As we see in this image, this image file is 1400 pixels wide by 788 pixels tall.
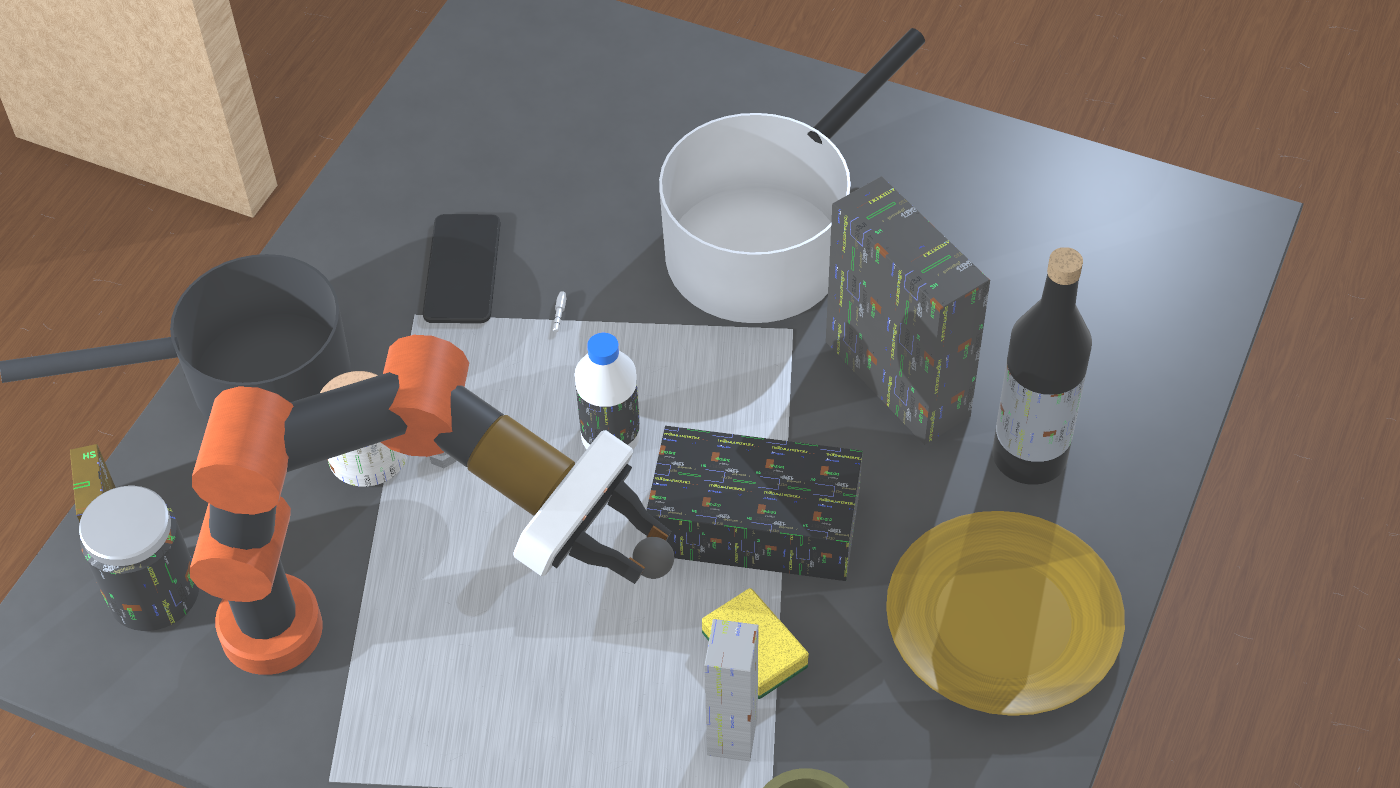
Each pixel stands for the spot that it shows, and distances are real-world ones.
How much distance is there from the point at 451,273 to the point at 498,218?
0.091 meters

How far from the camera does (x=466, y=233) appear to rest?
90.96 inches

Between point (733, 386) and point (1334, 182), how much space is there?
4.534 ft

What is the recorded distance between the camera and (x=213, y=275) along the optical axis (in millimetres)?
2178

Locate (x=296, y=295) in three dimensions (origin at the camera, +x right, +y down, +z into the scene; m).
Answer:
(-0.425, -0.104, 2.225)

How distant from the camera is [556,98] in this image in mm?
2445

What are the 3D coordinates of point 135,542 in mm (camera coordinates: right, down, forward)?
(-517, 136, 1933)

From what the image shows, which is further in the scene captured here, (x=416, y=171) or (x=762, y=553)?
(x=416, y=171)

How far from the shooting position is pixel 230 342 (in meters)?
2.232

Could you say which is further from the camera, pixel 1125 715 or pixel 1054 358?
pixel 1125 715

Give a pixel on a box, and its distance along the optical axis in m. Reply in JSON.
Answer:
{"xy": [904, 309], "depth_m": 2.029}

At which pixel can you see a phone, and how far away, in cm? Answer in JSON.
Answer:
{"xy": [462, 268], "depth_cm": 228.0}

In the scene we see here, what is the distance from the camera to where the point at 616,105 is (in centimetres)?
243.7

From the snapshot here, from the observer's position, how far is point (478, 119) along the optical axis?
7.963ft

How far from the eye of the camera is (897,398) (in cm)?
214.1

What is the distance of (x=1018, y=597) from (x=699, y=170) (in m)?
0.602

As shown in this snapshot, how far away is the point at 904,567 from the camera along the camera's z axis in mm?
2033

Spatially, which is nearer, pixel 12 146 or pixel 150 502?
pixel 150 502

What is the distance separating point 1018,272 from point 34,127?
1.684 meters
